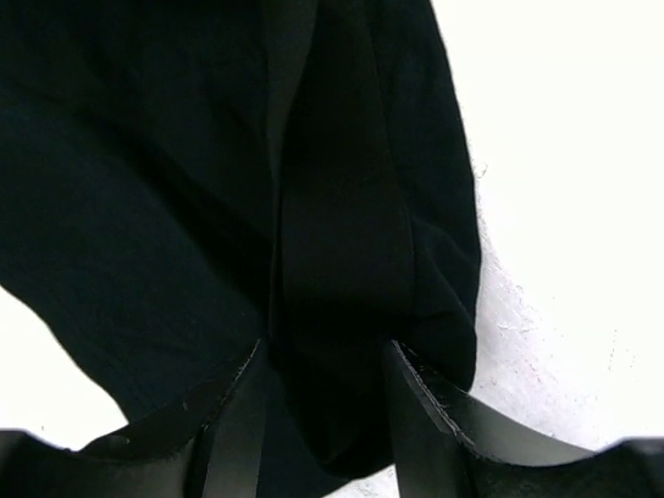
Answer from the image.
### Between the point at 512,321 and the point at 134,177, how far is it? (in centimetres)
14.7

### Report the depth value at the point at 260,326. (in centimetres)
17.9

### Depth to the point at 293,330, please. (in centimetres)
16.4

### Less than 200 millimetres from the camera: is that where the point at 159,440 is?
Yes.

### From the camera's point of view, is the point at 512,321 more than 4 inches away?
Yes.

